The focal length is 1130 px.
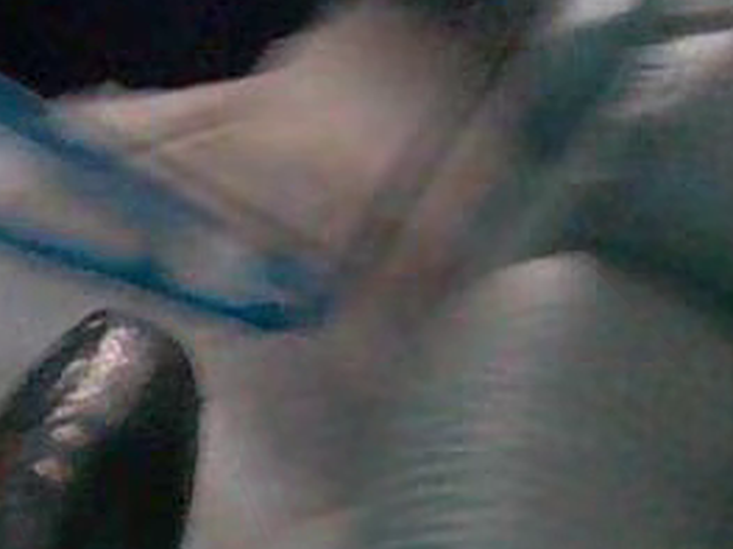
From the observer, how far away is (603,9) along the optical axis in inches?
34.86

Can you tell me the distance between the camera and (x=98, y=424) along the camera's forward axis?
7.8cm

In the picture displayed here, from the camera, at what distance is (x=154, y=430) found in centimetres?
8.7

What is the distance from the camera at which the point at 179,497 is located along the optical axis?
0.095 meters
